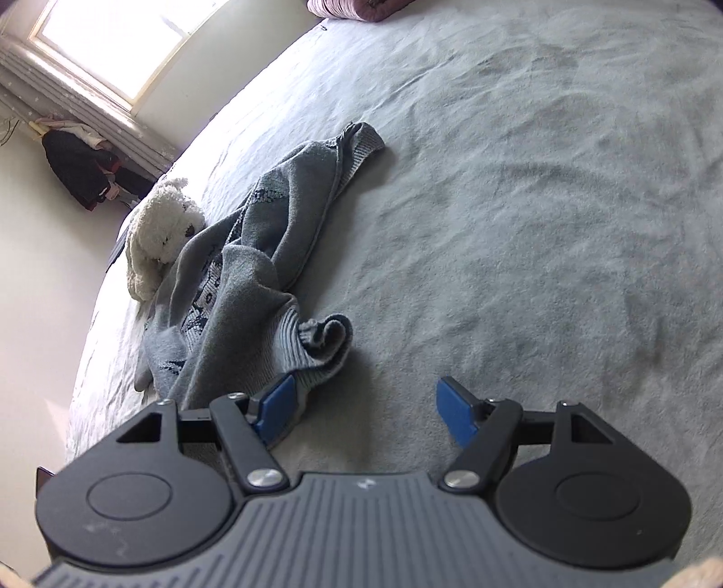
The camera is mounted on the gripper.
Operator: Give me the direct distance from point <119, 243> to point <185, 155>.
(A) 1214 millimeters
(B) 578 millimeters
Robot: (B)
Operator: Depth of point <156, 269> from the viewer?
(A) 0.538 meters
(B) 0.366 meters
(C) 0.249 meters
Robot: (A)
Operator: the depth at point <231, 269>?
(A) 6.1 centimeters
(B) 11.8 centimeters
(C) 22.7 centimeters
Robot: (C)
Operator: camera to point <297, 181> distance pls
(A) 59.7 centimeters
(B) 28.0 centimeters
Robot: (B)
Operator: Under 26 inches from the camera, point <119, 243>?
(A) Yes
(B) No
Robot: (B)
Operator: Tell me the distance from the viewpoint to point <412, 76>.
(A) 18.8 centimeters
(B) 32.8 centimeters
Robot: (B)
